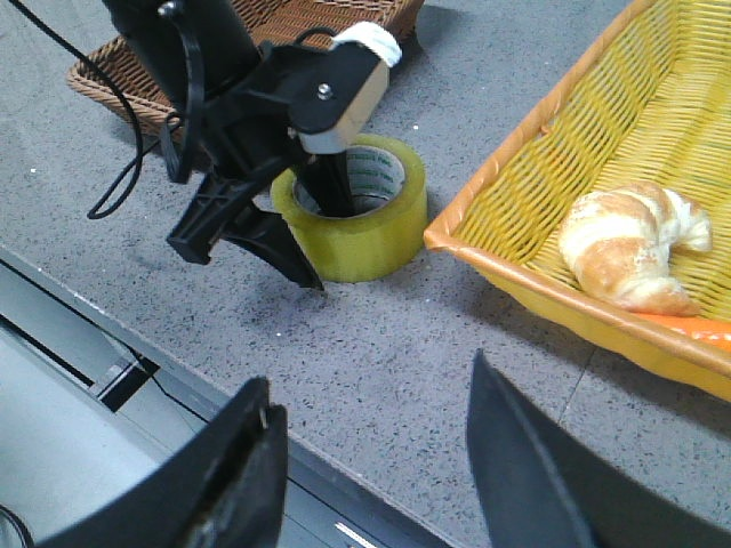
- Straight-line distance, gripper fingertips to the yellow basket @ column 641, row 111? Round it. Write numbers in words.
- forty-four centimetres
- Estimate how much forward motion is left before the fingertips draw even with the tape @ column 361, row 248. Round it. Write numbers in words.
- twenty-five centimetres
